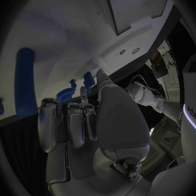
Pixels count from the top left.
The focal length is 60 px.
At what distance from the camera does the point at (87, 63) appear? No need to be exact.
Around 12 cm.

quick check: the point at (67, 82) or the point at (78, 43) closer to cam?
The point at (78, 43).

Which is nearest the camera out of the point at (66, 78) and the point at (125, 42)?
The point at (125, 42).

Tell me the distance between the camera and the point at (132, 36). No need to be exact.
Around 8 cm.

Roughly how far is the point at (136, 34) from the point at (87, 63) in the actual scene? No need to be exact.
Around 11 cm.

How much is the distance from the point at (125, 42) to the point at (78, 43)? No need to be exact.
Around 9 cm.

